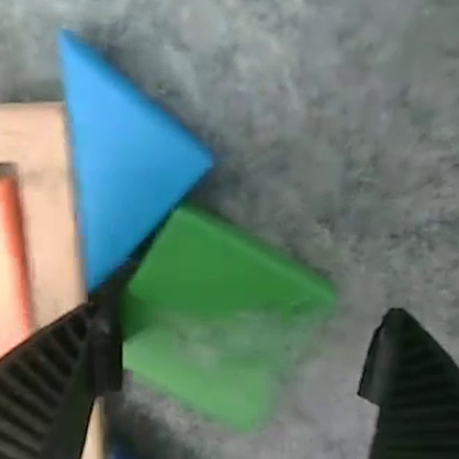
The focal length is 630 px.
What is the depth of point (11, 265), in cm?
12.1
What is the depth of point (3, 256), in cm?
12.1
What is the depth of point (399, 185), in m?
0.124
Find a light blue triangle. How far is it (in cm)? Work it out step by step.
Location: (121, 164)
Opposite edges: (72, 162), (204, 148)
Size in pixels = sqrt((204 - 72)^2 + (162 - 148)^2) = 133 px
Physical size ≈ 2.4 cm
Depth = focal length * physical size / size in pixels = 630 * 2.4 / 133 = 11.4 cm
